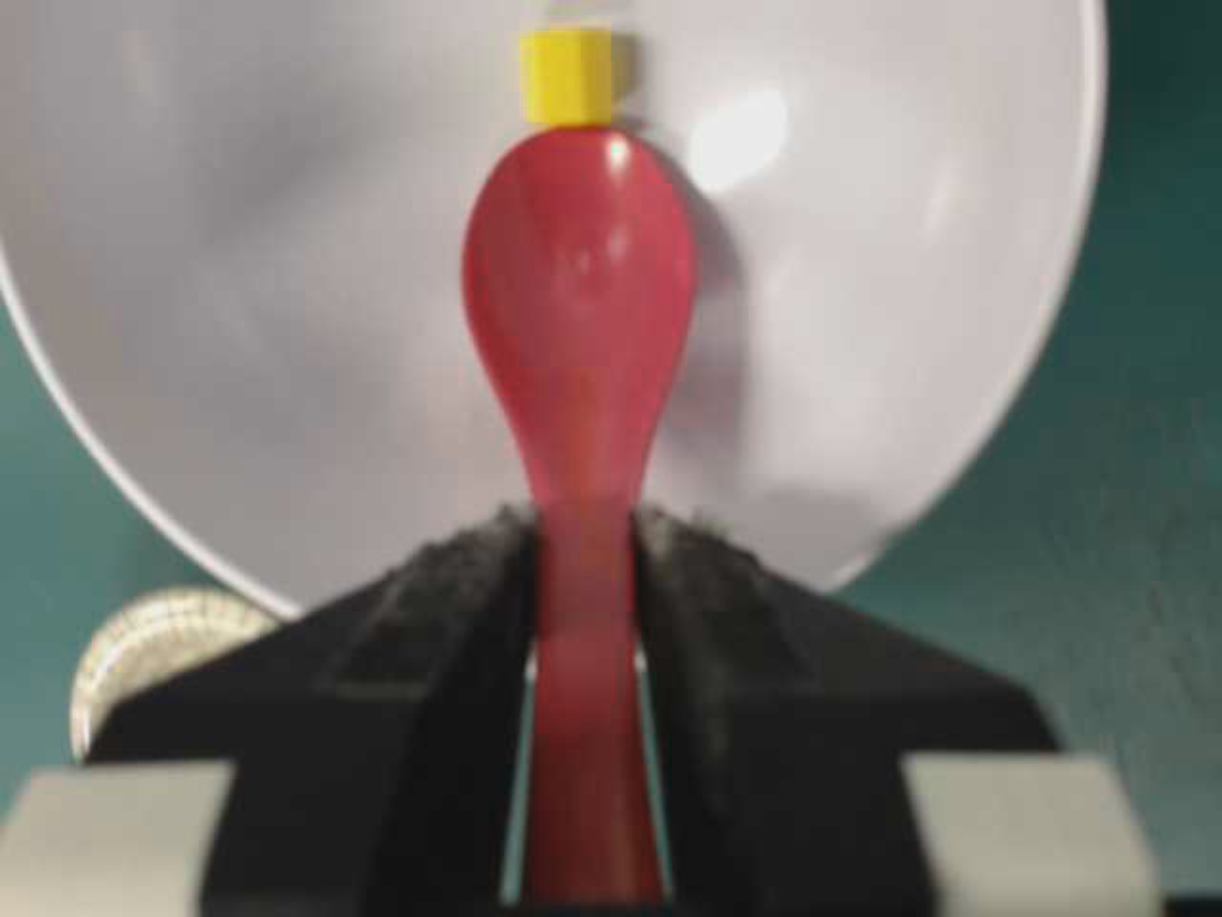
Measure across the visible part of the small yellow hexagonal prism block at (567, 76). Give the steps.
Physical size ≈ 1.4 cm
Edges: (522, 79), (613, 74)
Size in the image = √((613 − 522)² + (79 − 74)²) = 91 px
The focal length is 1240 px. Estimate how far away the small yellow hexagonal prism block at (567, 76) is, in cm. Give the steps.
Depth = focal length × physical size ÷ size in the image = 1240 × 1.4 ÷ 91 = 19.1 cm
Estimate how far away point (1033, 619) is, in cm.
23.5
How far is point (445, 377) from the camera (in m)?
0.199
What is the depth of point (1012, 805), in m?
0.076
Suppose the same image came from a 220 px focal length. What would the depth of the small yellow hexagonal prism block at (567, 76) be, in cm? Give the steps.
Depth = focal length × physical size ÷ size in the image = 220 × 1.4 ÷ 91 = 3.4 cm
